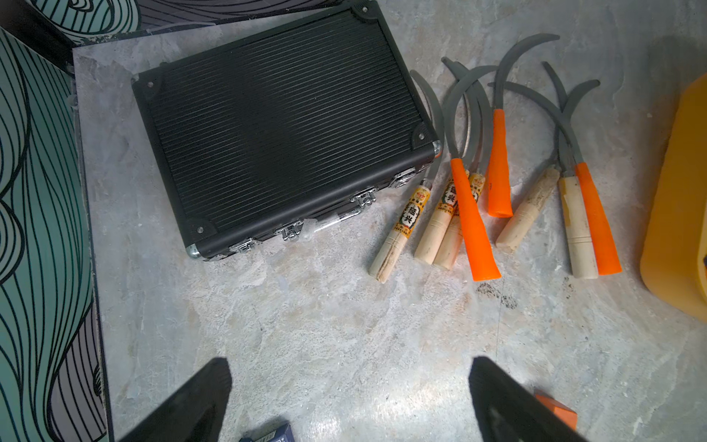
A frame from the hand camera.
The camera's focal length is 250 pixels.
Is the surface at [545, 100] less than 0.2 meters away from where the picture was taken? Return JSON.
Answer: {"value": false}
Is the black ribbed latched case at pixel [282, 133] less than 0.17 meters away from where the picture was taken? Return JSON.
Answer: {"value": false}
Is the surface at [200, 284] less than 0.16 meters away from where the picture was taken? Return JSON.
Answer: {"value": false}
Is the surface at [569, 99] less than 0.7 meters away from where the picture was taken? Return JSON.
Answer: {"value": true}
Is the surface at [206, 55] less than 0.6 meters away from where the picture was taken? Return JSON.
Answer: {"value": true}
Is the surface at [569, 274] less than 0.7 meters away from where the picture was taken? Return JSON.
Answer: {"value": true}
